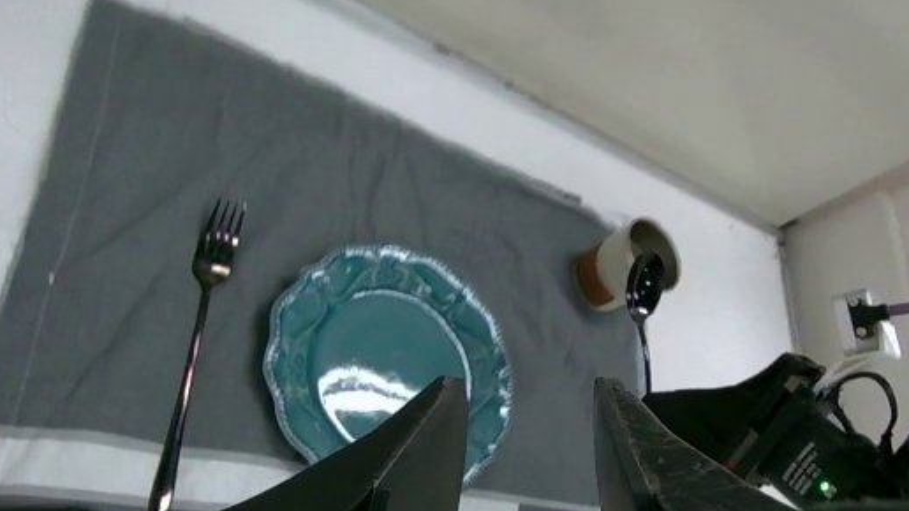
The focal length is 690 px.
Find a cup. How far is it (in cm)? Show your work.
Pixel: (605, 265)
Opposite edges: (577, 280), (673, 247)
Size in pixels = √((673 - 577)² + (280 - 247)²) = 102 px
Actual size ≈ 10.2 cm
Distance from the camera = focal length × actual size / size in pixels = 690 × 10.2 / 102 = 69.0 cm
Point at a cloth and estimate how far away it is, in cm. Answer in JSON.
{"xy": [178, 120], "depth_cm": 48.4}
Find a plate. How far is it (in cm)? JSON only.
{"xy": [377, 321], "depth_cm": 53.5}
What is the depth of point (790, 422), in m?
0.420
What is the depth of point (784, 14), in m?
0.680
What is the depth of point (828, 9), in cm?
67.6
